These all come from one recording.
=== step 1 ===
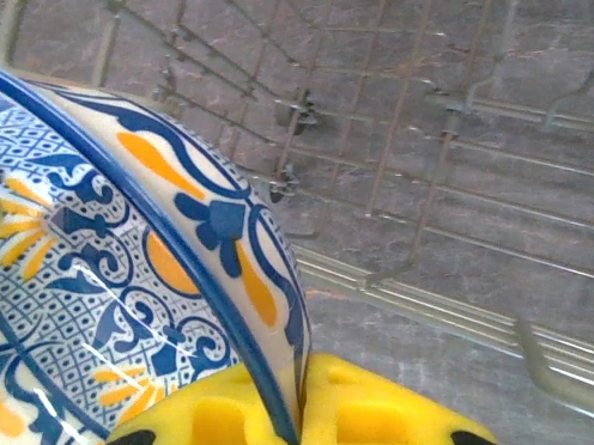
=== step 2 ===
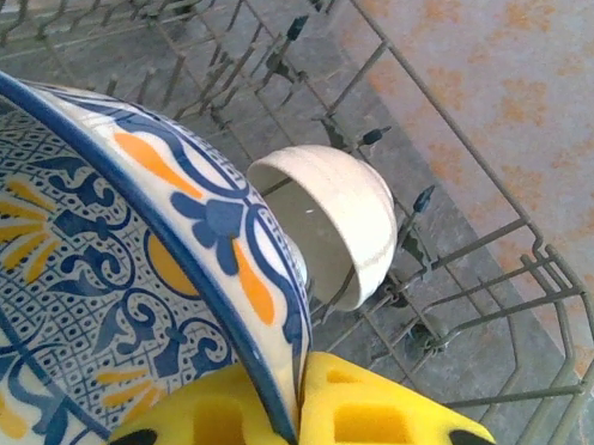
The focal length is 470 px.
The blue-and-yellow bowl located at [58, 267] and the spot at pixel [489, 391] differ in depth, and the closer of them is the blue-and-yellow bowl located at [58, 267].
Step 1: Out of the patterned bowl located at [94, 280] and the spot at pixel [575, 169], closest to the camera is the patterned bowl located at [94, 280].
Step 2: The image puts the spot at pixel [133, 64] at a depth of 41.5 cm.
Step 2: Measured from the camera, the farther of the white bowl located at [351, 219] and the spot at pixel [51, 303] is the white bowl located at [351, 219].
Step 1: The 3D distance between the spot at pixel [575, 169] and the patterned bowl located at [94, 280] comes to 27.4 cm.
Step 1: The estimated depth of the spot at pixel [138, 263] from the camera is 13.6 cm.
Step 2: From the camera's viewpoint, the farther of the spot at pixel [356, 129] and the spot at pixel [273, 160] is the spot at pixel [356, 129].
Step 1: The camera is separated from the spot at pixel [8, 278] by 13.7 cm.
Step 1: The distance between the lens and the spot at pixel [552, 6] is 29.6 cm.
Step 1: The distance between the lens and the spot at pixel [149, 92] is 41.3 cm.
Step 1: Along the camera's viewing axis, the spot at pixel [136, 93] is 41.6 cm out.
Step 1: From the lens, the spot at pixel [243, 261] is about 7.3 cm away.
